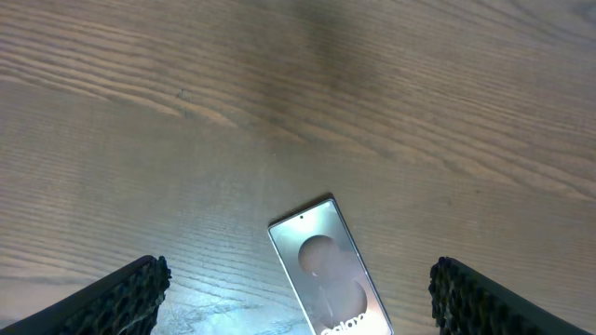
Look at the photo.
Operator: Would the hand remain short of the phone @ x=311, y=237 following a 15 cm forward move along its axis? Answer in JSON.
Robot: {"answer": true}
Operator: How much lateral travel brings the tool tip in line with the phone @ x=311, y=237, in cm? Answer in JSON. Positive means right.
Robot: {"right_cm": 1.2}
